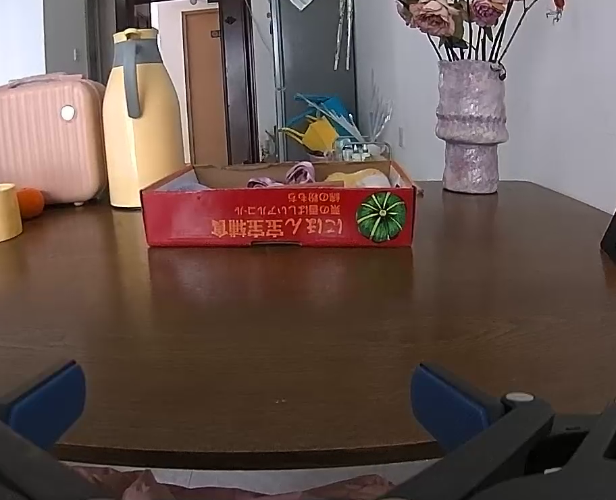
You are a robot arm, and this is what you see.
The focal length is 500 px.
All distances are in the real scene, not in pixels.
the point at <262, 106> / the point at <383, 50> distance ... 2.59 meters
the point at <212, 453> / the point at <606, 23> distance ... 0.84 meters
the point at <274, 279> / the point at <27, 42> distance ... 3.00 meters
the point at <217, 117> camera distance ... 5.17 meters
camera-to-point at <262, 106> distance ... 4.85 meters
